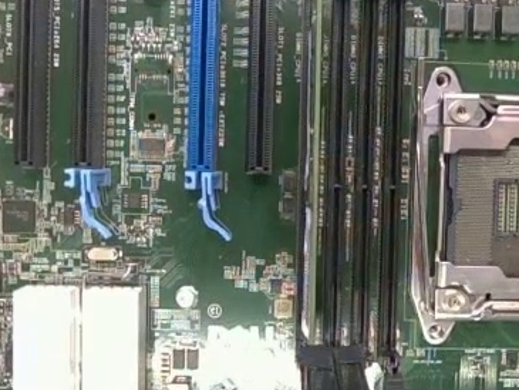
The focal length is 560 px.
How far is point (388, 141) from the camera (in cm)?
20.7
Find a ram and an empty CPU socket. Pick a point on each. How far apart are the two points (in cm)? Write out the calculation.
Ram: at (313, 153), depth ≈ 20.5 cm
Empty CPU socket: at (516, 205), depth ≈ 20.9 cm
Gap in the image plane ≈ 7.8 cm
Depth gap = 20.9 - 20.5 = 0.4 cm
Straight-line distance = √(gap in the image plane² + depth gap²) = √(7.8² + 0.4²) = 7.8 cm
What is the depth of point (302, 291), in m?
0.205
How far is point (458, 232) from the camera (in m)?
0.208
